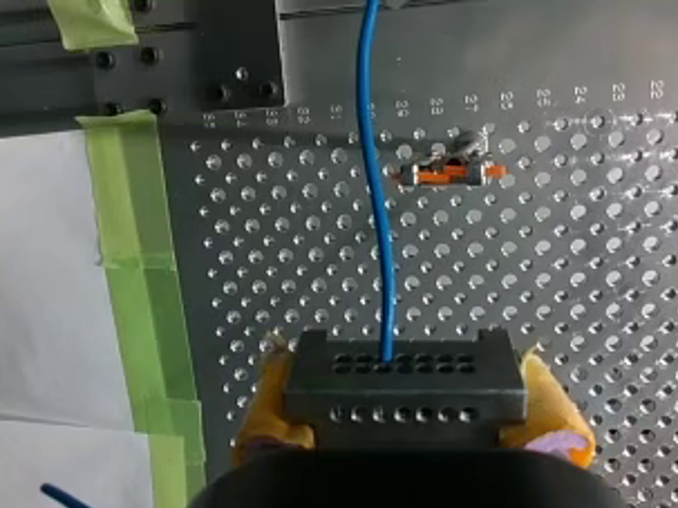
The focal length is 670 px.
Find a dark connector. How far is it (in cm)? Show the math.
Position in the image: (408, 408)
Edge pixels: (285, 388), (522, 388)
Size in pixels = 522 - 285 = 237 px
Real size: about 4.1 cm
Depth = focal length * real size / size in pixels = 670 * 4.1 / 237 = 11.6 cm
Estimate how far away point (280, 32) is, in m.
0.39
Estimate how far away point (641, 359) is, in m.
0.41
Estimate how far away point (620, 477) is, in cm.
42.7
